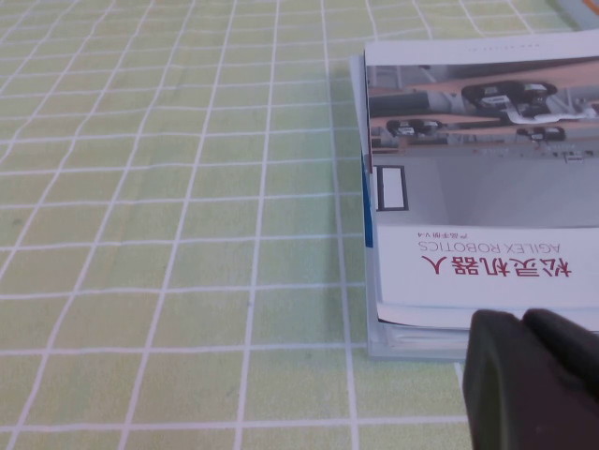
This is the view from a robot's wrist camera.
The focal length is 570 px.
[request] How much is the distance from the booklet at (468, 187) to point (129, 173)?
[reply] ~0.23 metres
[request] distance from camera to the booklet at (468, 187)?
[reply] Somewhere near 0.32 metres.
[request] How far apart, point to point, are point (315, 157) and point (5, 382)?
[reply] Roughly 0.23 metres.
